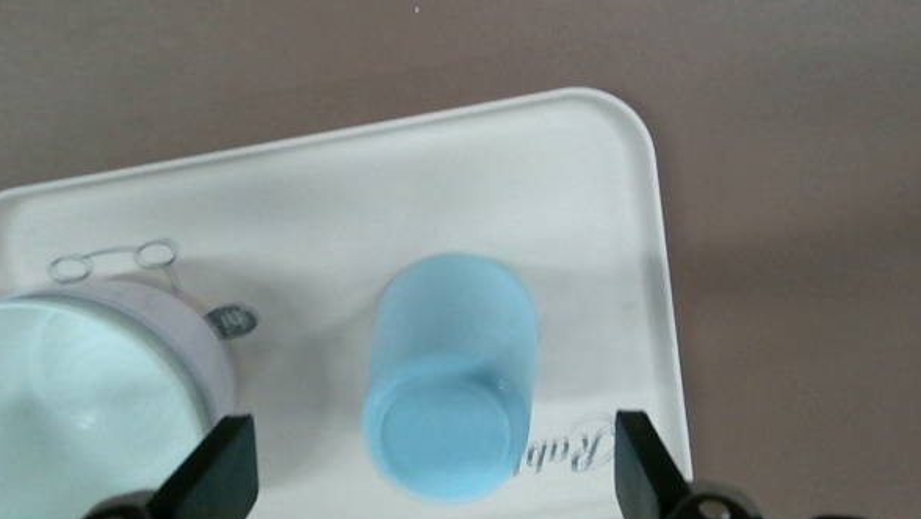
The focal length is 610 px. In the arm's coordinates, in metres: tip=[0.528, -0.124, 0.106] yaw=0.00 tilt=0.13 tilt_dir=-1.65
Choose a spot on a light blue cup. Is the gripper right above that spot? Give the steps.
Light blue cup: pixel (448, 375)
Where the gripper would land: (445, 367)
Gap right in the picture ≈ 0.001 m
Gap up in the picture ≈ -0.002 m
Picture right, in the arm's axes = (cos(yaw), sin(yaw)) = (cos(0.00), sin(0.00)) = (1.000, 0.000)
Picture up, in the arm's axes = (-sin(yaw), cos(yaw)) = (0.000, 1.000)
Move = gap right * picture right + gap up * picture up = 0.001 * (1.000, 0.000) + (-0.002) * (0.000, 1.000) = (0.001, -0.002) m
Goal = tip + move = (0.528, -0.124) + (0.001, -0.002) = (0.529, -0.126) m
Length of the move = sqrt(0.001^2 + (-0.002)^2) = 0.002 m
Lined up (within 0.02 m)? 0.002 < 0.02, so yes
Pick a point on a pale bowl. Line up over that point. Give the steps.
Pale bowl: pixel (80, 400)
Where the gripper would land: (445, 367)
Gap right in the picture ≈ -0.170 m
Gap up in the picture ≈ -0.050 m
Picture right, in the arm's axes = (cos(yaw), sin(yaw)) = (cos(0.00), sin(0.00)) = (1.000, 0.000)
Picture up, in the arm's axes = (-sin(yaw), cos(yaw)) = (0.000, 1.000)
Move = gap right * picture right + gap up * picture up = -0.170 * (1.000, 0.000) + (-0.050) * (0.000, 1.000) = (-0.170, -0.050) m
Goal = tip + move = (0.528, -0.124) + (-0.170, -0.050) = (0.358, -0.174) m
Length of the move = sqrt((-0.170)^2 + (-0.050)^2) = 0.177 m
Lined up already (within 0.02 m)? 0.177 >= 0.02, so no
